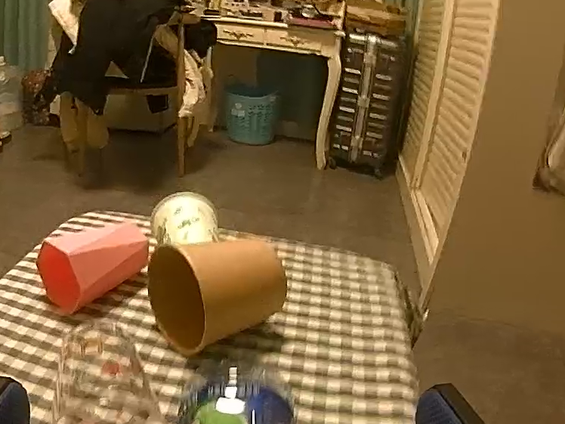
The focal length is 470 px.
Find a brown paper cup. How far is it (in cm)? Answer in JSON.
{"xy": [210, 291], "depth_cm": 33.3}
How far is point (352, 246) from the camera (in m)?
1.638
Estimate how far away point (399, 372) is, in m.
0.356
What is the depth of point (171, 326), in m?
0.381
